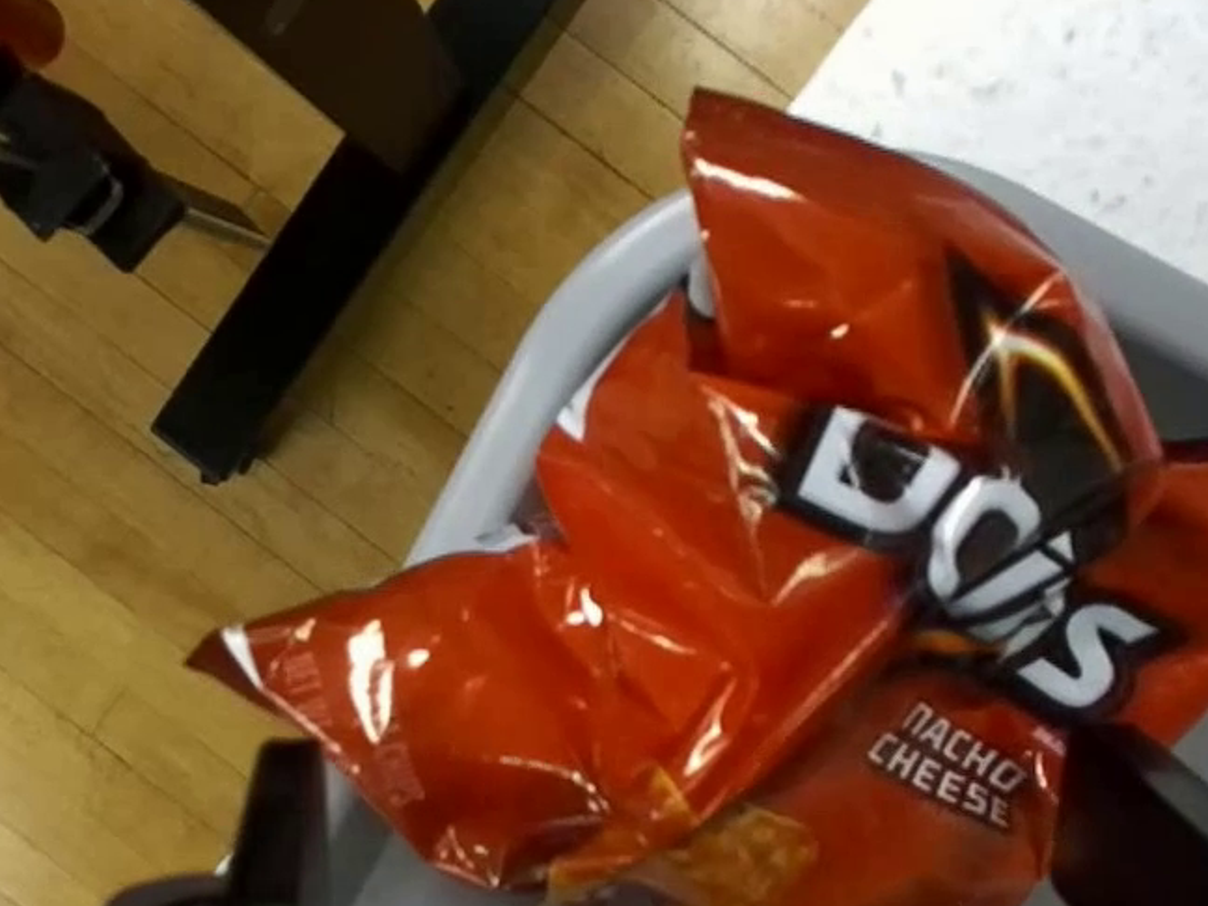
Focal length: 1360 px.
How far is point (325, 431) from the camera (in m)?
1.12
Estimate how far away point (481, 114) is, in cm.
105.6
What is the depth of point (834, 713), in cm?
18.3
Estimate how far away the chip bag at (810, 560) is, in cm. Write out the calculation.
Real span ≈ 10.3 cm
Endpoints: (513, 890), (1065, 278)
Span in pixels = √((1065 - 513)² + (890 - 278)²) = 824 px
Depth = focal length · real span / span in pixels = 1360 · 10.3 / 824 = 17.0 cm
